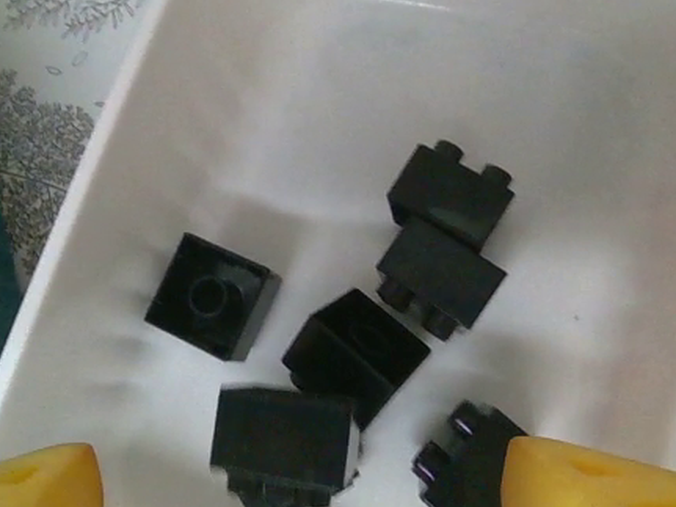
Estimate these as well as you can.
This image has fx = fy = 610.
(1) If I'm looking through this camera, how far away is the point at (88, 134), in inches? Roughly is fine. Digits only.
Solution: 9
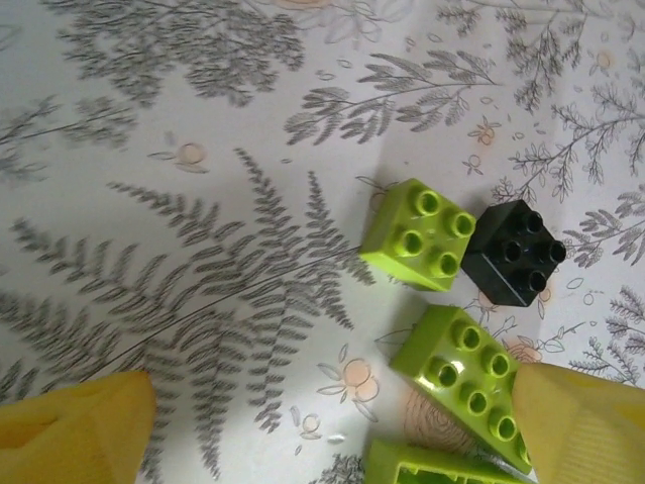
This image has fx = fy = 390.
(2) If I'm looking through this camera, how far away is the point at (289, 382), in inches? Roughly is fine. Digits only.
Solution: 6
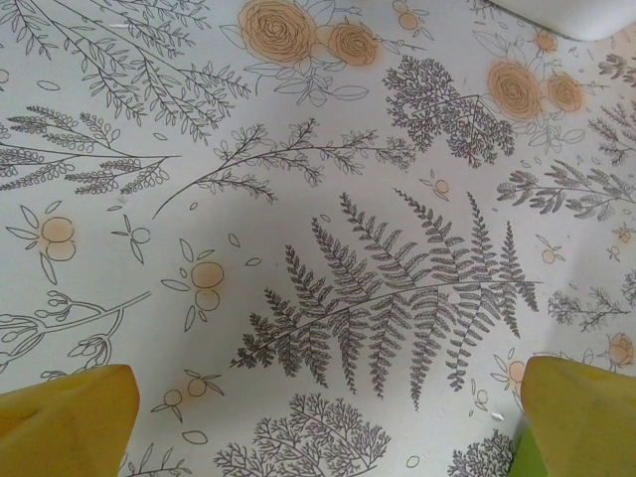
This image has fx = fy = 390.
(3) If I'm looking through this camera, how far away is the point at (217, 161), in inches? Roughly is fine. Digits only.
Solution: 7
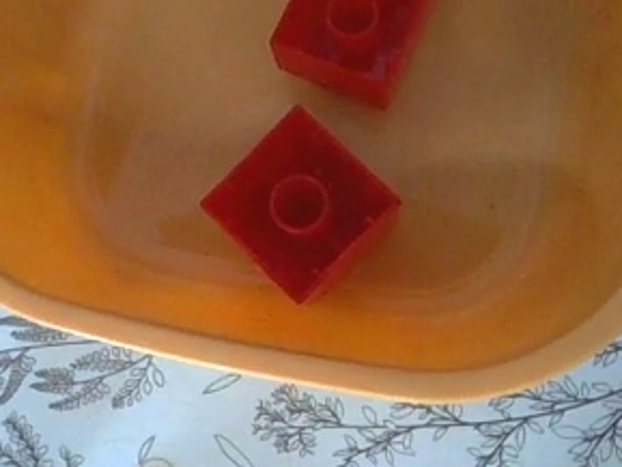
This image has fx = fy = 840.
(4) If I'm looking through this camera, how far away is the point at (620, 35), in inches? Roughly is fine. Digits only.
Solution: 8
